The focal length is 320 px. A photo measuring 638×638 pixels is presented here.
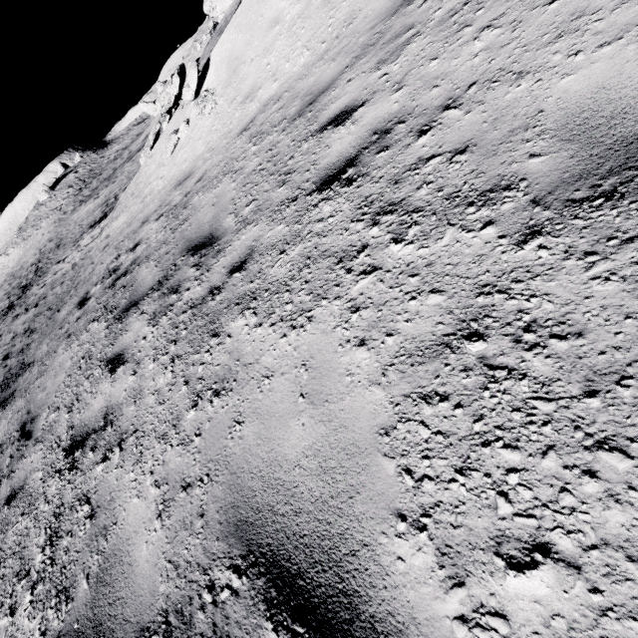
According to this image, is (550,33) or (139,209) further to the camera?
(139,209)

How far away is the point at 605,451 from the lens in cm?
107

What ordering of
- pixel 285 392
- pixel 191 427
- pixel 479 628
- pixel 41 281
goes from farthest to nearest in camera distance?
pixel 41 281
pixel 191 427
pixel 285 392
pixel 479 628

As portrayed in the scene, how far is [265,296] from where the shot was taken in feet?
9.28

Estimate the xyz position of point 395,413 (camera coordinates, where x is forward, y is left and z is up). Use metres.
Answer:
(1.58, -0.38, -0.47)

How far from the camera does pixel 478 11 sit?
2.86 meters

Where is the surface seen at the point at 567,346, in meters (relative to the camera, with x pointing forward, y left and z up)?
(1.27, -0.99, -0.11)

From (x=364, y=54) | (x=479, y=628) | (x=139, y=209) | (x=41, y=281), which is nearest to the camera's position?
(x=479, y=628)

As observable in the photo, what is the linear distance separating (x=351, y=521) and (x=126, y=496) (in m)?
2.14

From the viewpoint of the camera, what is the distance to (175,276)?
451 centimetres

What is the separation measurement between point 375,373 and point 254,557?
1162 mm

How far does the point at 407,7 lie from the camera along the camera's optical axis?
3.88 metres

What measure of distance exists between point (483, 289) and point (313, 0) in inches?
272

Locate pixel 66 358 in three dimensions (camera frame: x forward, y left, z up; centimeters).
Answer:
(574, 455, -71)

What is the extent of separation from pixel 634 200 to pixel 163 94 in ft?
56.8

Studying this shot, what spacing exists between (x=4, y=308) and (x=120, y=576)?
97.3ft

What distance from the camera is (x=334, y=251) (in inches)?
99.1

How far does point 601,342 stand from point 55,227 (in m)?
57.1

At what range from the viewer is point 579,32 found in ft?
6.61

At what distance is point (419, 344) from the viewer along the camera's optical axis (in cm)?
168

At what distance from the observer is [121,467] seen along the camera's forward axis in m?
2.88

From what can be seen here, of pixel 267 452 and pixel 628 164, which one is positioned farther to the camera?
pixel 267 452

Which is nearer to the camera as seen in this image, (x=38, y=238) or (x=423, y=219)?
(x=423, y=219)
